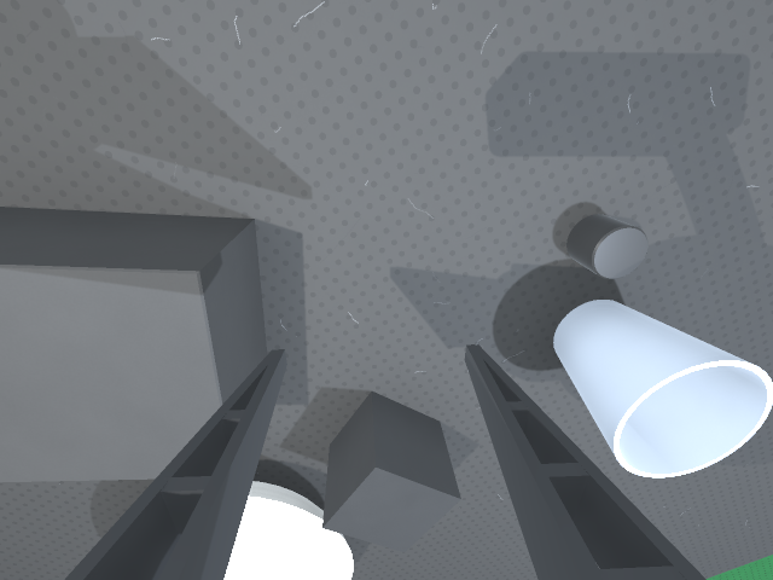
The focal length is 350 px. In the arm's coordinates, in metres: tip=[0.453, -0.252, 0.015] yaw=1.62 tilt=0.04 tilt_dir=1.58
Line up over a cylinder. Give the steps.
Cylinder: pixel (606, 245)
Where the gripper would land: (367, 244)
Offset right in the picture ≈ 0.123 m
Offset up in the picture ≈ 0.004 m
Picture right, in the arm's axes = (cos(yaw), sin(yaw)) = (cos(1.62), sin(1.62)) = (-0.049, 0.999)
Picture up, in the arm's axes = (-sin(yaw), cos(yaw)) = (-0.999, -0.049)
Move = offset right × picture right + offset up × picture up = 0.123 × (-0.049, 0.999) + 0.004 × (-0.999, -0.049) = (-0.010, 0.123) m
Target = tip + move = (0.453, -0.252) + (-0.010, 0.123) = (0.443, -0.129) m
Distance to move = √((-0.010)² + 0.123²) = 0.123 m
Lined up before the move (within 0.02 m)? 0.123 ≥ 0.02, so no
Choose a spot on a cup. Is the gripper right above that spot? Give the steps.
Cup: pixel (675, 415)
Where the gripper would land: (367, 244)
Offset right in the picture ≈ 0.173 m
Offset up in the picture ≈ -0.090 m
Picture right, in the arm's axes = (cos(yaw), sin(yaw)) = (cos(1.62), sin(1.62)) = (-0.049, 0.999)
Picture up, in the arm's axes = (-sin(yaw), cos(yaw)) = (-0.999, -0.049)
Move = offset right × picture right + offset up × picture up = 0.173 × (-0.049, 0.999) + (-0.090) × (-0.999, -0.049) = (0.081, 0.177) m
Target = tip + move = (0.453, -0.252) + (0.081, 0.177) = (0.534, -0.075) m
Distance to move = √(0.081² + 0.177²) = 0.195 m
Lined up (within 0.02 m)? 0.195 ≥ 0.02, so no
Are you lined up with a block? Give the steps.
Block: pixel (388, 475)
Where the gripper would land: (367, 244)
Offset right in the picture ≈ 0.006 m
Offset up in the picture ≈ -0.115 m
Picture right, in the arm's axes = (cos(yaw), sin(yaw)) = (cos(1.62), sin(1.62)) = (-0.049, 0.999)
Picture up, in the arm's axes = (-sin(yaw), cos(yaw)) = (-0.999, -0.049)
Move = offset right × picture right + offset up × picture up = 0.006 × (-0.049, 0.999) + (-0.115) × (-0.999, -0.049) = (0.115, 0.012) m
Target = tip + move = (0.453, -0.252) + (0.115, 0.012) = (0.568, -0.240) m
Distance to move = √(0.115² + 0.012²) = 0.116 m
Lined up (within 0.02 m)? 0.116 ≥ 0.02, so no
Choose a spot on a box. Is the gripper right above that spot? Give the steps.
Box: pixel (120, 337)
Where the gripper would land: (367, 244)
Offset right in the picture ≈ -0.095 m
Offset up in the picture ≈ -0.008 m
Picture right, in the arm's axes = (cos(yaw), sin(yaw)) = (cos(1.62), sin(1.62)) = (-0.049, 0.999)
Picture up, in the arm's axes = (-sin(yaw), cos(yaw)) = (-0.999, -0.049)
Move = offset right × picture right + offset up × picture up = -0.095 × (-0.049, 0.999) + (-0.008) × (-0.999, -0.049) = (0.013, -0.095) m
Target = tip + move = (0.453, -0.252) + (0.013, -0.095) = (0.466, -0.347) m
Distance to move = √(0.013² + (-0.095)²) = 0.096 m
Lined up (within 0.02 m)? 0.096 ≥ 0.02, so no
